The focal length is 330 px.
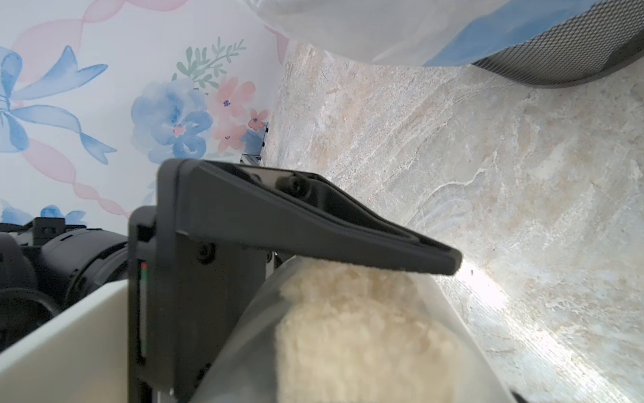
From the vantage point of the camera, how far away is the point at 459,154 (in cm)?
35.0

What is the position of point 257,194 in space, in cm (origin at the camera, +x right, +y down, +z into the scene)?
(-1.8, -0.2, 9.6)

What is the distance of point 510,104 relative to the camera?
307mm

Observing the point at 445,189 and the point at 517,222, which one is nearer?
the point at 517,222

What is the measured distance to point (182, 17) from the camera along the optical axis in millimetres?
565

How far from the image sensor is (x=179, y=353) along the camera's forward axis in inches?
4.05

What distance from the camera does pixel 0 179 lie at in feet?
1.815

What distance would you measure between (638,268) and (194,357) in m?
0.314

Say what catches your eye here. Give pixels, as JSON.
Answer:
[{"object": "moldy rice", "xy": [367, 362]}]

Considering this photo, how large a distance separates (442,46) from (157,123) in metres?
0.595

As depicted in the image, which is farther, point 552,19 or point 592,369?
point 592,369

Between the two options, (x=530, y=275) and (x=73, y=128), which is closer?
(x=530, y=275)

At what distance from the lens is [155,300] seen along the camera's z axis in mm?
105

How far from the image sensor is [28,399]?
7.4cm

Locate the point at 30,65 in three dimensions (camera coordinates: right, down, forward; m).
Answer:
(-0.388, -0.168, 0.502)

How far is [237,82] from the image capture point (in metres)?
0.665

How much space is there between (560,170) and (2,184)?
29.54 inches

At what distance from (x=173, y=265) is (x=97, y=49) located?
556mm
